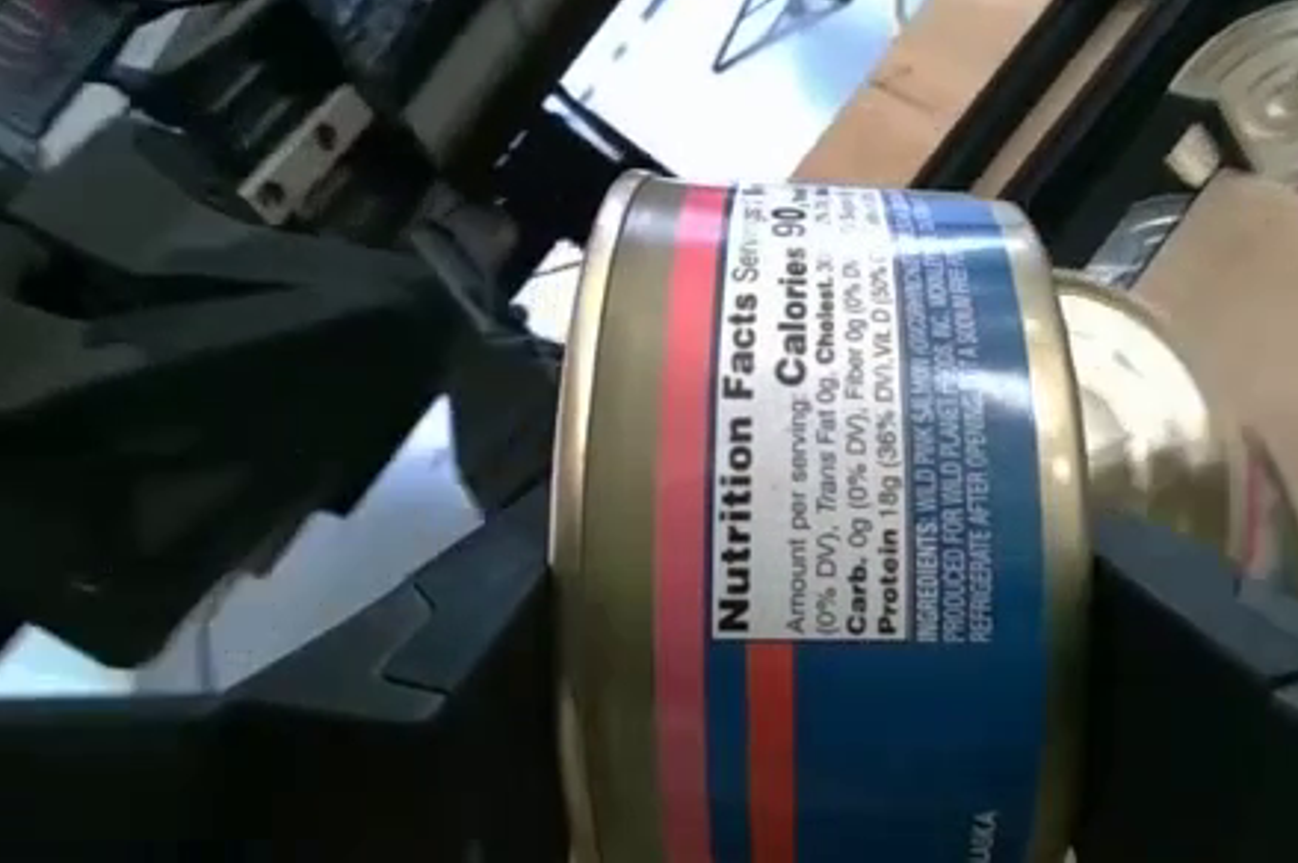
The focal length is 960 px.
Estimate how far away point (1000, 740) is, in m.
0.075
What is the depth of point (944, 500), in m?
0.077
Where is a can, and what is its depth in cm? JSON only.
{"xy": [826, 548], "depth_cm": 7.6}
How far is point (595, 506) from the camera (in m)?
0.078
